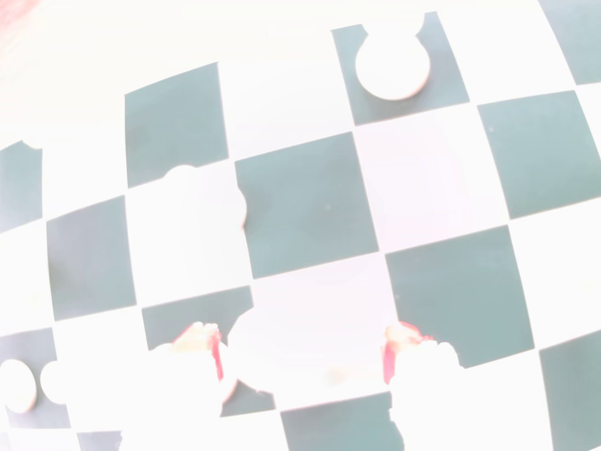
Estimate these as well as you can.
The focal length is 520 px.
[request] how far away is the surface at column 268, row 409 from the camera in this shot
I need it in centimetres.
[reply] 13.7 cm
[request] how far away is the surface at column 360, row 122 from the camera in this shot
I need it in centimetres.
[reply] 15.2 cm
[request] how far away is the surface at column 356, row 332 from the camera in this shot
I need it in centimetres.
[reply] 13.8 cm
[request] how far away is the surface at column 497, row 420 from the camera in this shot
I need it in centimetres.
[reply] 12.5 cm
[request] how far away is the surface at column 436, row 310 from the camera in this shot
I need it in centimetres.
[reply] 13.6 cm
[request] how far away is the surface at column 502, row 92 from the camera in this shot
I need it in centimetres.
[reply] 14.6 cm
